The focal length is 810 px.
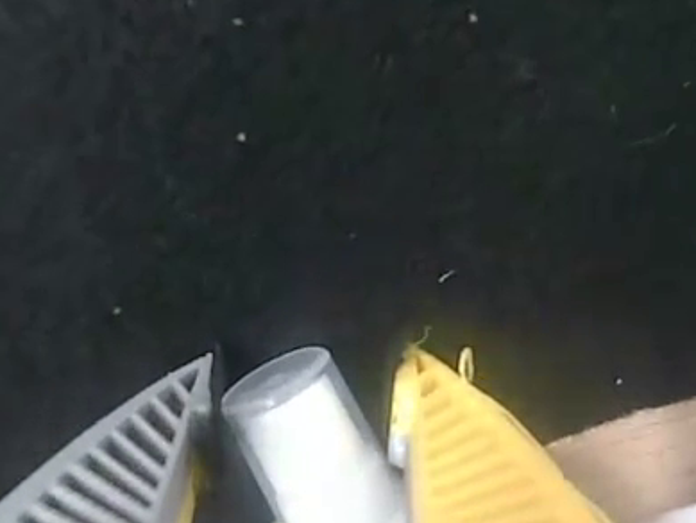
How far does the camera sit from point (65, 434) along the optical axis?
0.423ft

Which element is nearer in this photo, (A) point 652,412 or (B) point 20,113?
(B) point 20,113

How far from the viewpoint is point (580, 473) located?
14.7 centimetres

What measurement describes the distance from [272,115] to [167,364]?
0.043m

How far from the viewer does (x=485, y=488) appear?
3.99 inches

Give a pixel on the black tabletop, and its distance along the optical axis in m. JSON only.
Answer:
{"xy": [299, 65], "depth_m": 0.115}

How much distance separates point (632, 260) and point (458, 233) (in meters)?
0.029

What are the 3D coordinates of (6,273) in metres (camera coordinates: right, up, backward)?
(-0.051, -0.002, -0.120)

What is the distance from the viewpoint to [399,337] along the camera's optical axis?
132 mm

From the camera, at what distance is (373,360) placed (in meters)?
0.133

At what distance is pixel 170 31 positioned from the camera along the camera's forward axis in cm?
11.1

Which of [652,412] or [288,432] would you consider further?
[652,412]

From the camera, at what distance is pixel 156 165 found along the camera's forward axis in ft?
0.385

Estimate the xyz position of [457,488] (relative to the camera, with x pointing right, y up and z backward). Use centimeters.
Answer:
(1.4, -2.8, -10.2)

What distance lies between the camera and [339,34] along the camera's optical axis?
0.376 feet

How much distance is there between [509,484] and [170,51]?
0.073 m

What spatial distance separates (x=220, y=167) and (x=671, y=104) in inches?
2.69

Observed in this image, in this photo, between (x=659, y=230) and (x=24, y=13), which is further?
(x=659, y=230)
